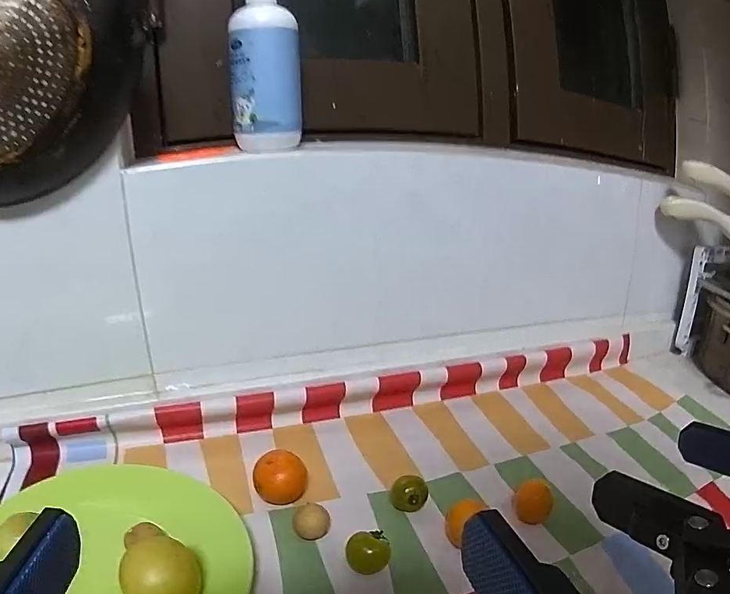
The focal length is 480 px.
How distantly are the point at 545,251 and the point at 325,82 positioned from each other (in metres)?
0.290

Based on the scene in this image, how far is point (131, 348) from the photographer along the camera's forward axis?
38.4cm

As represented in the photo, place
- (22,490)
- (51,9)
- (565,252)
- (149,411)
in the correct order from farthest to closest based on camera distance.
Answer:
1. (565,252)
2. (149,411)
3. (22,490)
4. (51,9)

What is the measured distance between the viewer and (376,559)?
269mm

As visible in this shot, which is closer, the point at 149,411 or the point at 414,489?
the point at 414,489

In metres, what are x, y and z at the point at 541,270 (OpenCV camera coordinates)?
(0.200, -0.035, 0.515)

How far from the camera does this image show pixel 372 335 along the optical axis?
465 mm

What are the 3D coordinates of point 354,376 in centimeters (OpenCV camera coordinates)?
(-0.9, 7.5, 44.5)

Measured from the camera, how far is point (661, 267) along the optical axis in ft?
1.958

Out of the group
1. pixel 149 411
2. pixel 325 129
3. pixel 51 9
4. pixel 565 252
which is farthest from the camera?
pixel 565 252

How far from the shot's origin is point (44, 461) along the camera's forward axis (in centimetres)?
35.0

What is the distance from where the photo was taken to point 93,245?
0.347 metres

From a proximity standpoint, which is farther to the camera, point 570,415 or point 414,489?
point 570,415

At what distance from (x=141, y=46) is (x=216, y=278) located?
8.23 inches

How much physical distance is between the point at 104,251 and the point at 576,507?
440mm

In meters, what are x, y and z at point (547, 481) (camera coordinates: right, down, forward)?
(0.161, 0.147, 0.365)

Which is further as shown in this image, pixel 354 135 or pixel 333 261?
pixel 354 135

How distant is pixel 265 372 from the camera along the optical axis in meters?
0.435

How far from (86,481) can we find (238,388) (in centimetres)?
16.0

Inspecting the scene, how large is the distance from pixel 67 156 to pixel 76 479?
0.258 meters

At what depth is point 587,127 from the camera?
56.2 centimetres

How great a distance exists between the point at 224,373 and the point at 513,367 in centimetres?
30.4

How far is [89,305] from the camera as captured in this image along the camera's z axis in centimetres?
35.9
